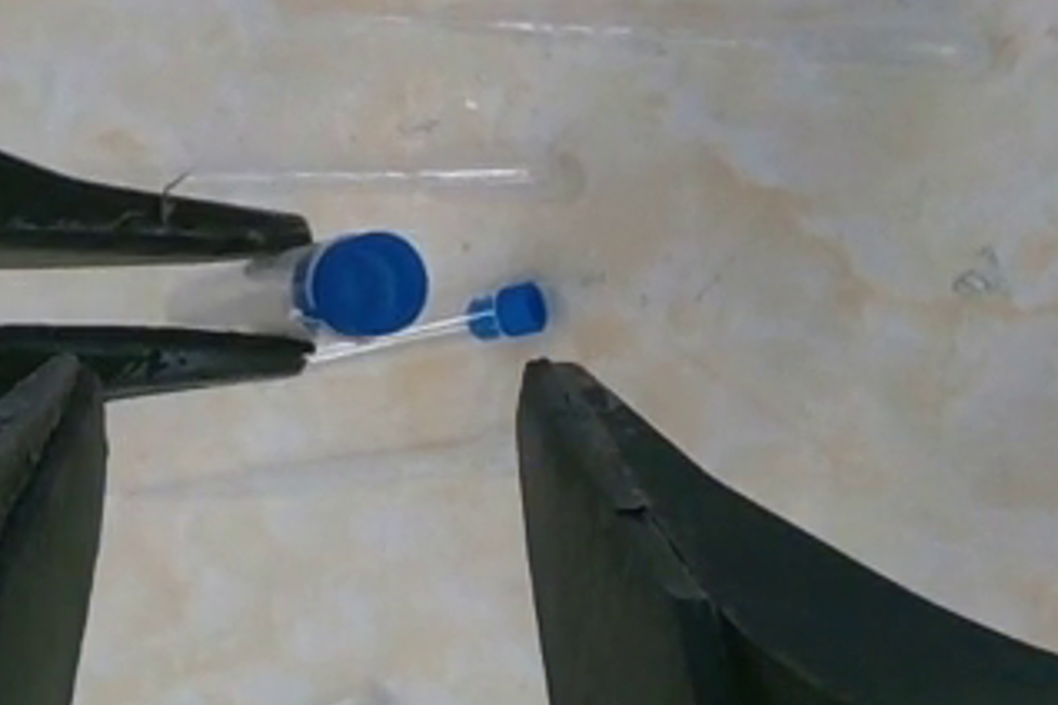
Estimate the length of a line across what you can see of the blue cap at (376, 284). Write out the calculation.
True span ~ 1.6 cm
Opposite edges: (297, 284), (427, 284)
Span in the image = 427 - 297 = 130 px
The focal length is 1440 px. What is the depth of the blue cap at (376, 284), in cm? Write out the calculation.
Depth = focal length * true span / span in the image = 1440 * 1.6 / 130 = 17.7 cm
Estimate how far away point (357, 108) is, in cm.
38.7
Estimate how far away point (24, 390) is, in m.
0.130
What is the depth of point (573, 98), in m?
0.358
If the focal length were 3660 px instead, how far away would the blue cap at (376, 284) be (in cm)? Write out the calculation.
Depth = focal length * true span / span in the image = 3660 * 1.6 / 130 = 45.0 cm
